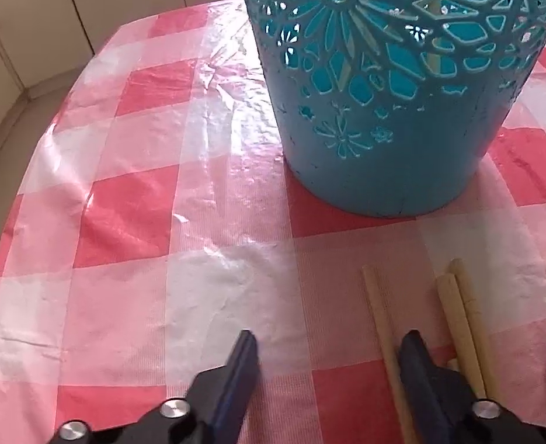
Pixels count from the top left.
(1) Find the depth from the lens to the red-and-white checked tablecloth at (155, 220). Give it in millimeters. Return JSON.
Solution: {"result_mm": 166}
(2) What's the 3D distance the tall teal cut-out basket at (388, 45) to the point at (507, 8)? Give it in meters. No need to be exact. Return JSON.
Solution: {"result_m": 0.03}
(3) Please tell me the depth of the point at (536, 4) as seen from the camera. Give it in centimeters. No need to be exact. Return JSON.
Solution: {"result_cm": 6}
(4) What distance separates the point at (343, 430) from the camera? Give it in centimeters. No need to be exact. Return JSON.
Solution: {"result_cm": 10}
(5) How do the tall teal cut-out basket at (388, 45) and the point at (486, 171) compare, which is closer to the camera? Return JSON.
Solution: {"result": "tall teal cut-out basket at (388, 45)"}
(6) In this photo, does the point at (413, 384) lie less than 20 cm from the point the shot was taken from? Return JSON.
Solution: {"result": true}
